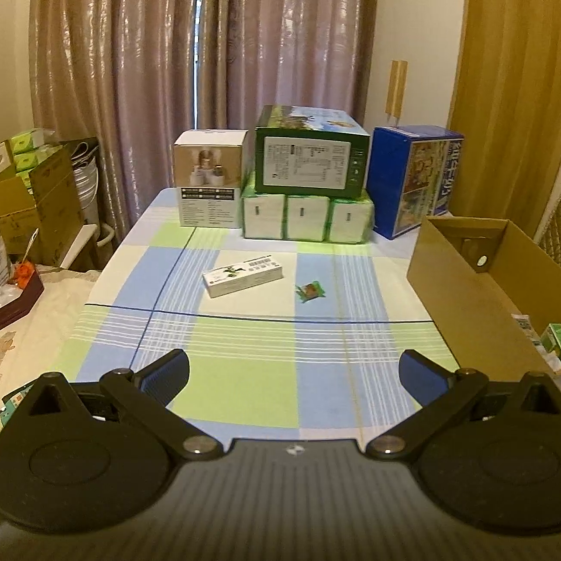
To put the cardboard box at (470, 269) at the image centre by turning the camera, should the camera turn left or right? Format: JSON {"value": "right"}
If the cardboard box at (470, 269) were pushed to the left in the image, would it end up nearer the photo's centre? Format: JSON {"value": "yes"}
